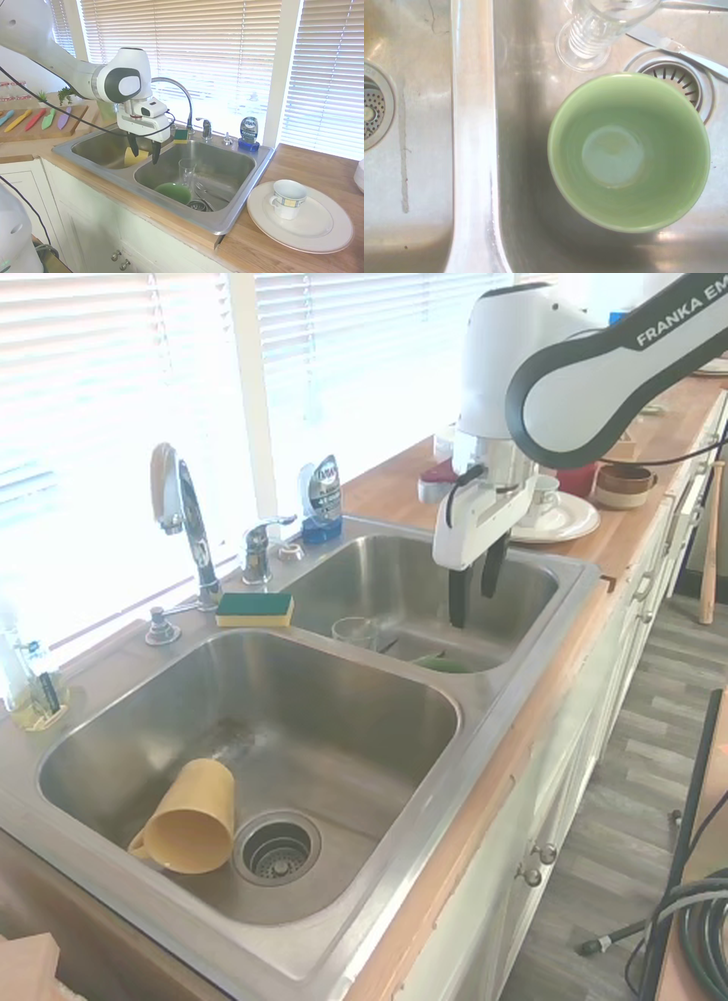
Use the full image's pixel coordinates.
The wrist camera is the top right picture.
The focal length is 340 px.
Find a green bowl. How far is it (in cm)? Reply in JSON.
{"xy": [629, 153], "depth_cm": 39.6}
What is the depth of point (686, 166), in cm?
34.3
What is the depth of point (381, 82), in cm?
40.8
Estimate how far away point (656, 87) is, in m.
0.337
